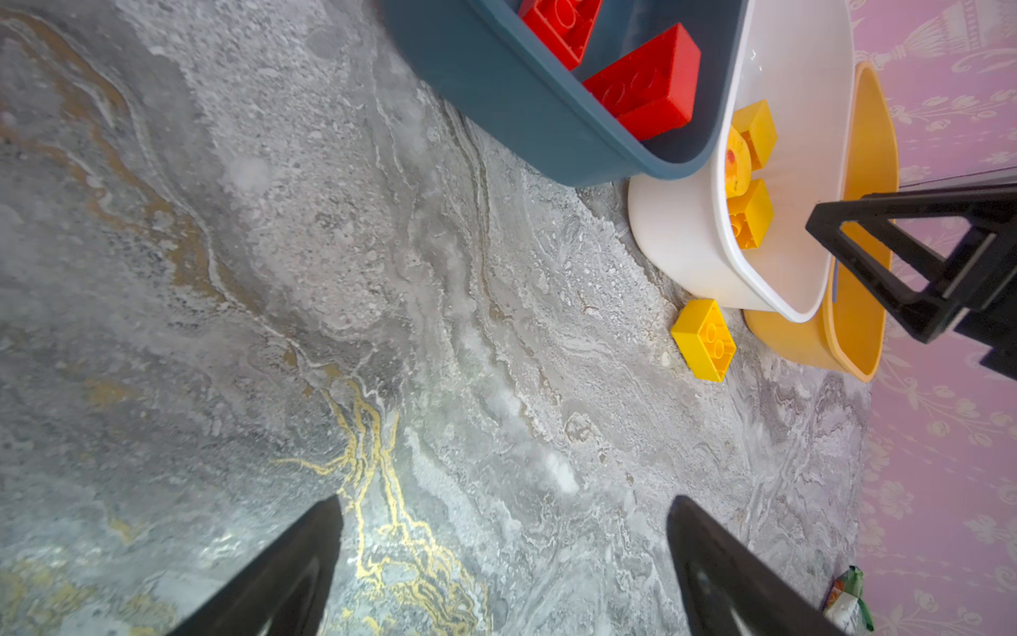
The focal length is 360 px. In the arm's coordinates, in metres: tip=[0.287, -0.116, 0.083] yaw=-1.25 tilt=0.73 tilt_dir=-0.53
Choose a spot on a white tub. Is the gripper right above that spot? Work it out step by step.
White tub: pixel (796, 60)
Where the gripper would land: (406, 435)
Offset right in the picture ≈ 0.320 m
Offset up in the picture ≈ 0.244 m
Picture right, in the arm's axes = (cos(yaw), sin(yaw)) = (cos(-1.25), sin(-1.25)) = (0.315, -0.949)
Picture up, in the arm's axes = (-sin(yaw), cos(yaw)) = (0.949, 0.315)
Move = offset right × picture right + offset up × picture up = 0.320 × (0.315, -0.949) + 0.244 × (0.949, 0.315) = (0.332, -0.227) m
New position = tip + move = (0.287, -0.116) + (0.332, -0.227) = (0.619, -0.343) m
Distance to move = √(0.332² + (-0.227)²) = 0.402 m
Lined up (within 0.02 m)? 0.402 ≥ 0.02, so no
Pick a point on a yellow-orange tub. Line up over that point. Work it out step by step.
Yellow-orange tub: pixel (831, 332)
Where the gripper would land: (406, 435)
Offset right in the picture ≈ 0.292 m
Offset up in the picture ≈ 0.033 m
Picture right, in the arm's axes = (cos(yaw), sin(yaw)) = (cos(-1.25), sin(-1.25)) = (0.315, -0.949)
Picture up, in the arm's axes = (-sin(yaw), cos(yaw)) = (0.949, 0.315)
Move = offset right × picture right + offset up × picture up = 0.292 × (0.315, -0.949) + 0.033 × (0.949, 0.315) = (0.123, -0.267) m
New position = tip + move = (0.287, -0.116) + (0.123, -0.267) = (0.410, -0.383) m
Distance to move = √(0.123² + (-0.267)²) = 0.294 m
Lined up before the move (within 0.02 m)? 0.294 ≥ 0.02, so no
